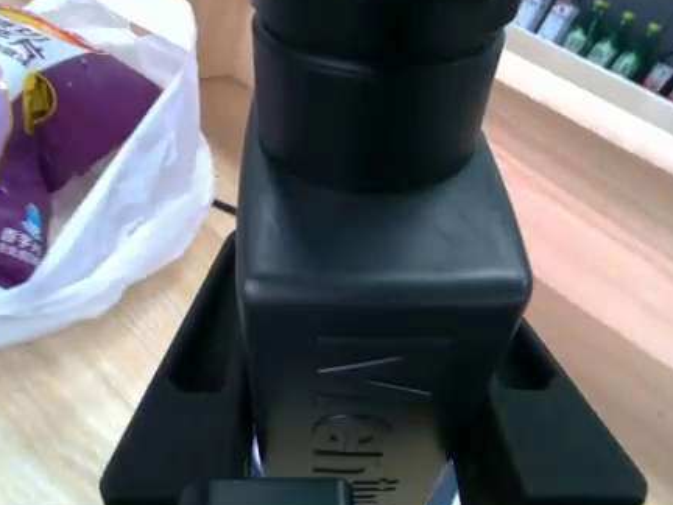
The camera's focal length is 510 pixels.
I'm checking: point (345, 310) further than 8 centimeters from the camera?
no
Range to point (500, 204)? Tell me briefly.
Approximately 7.1 centimeters.
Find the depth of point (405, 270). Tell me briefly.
6.3 centimeters.
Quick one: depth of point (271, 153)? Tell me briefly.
Around 7.0 centimeters.
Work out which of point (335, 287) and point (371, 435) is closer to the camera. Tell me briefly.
It's point (335, 287).
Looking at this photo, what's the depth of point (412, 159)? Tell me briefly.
6.6 centimeters from the camera.
